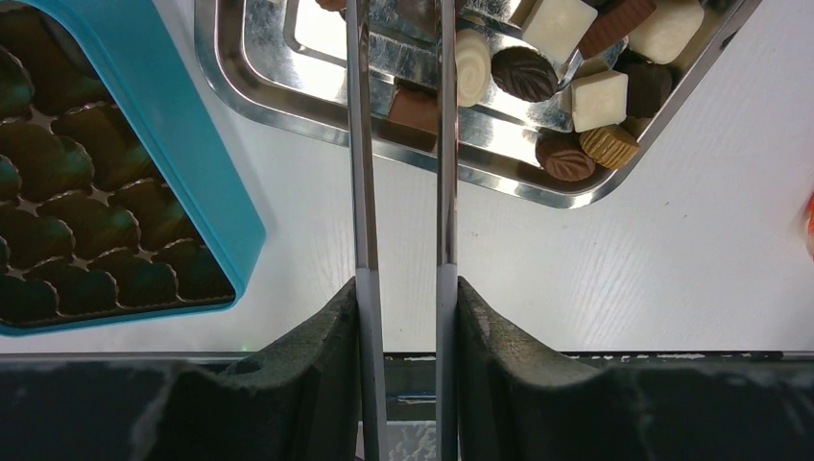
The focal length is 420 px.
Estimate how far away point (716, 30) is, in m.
0.207
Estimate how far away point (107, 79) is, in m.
0.171
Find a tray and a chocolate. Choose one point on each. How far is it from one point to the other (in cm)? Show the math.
Tray: at (270, 43), depth ≈ 21.8 cm
Chocolate: at (524, 76), depth ≈ 21.6 cm
Difference across the image ≈ 13.5 cm
Depth difference = 21.8 − 21.6 = 0.2 cm
Distance = √(difference across the image² + depth difference²) = √(13.5² + 0.2²) = 13.5 cm
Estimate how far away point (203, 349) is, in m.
0.387
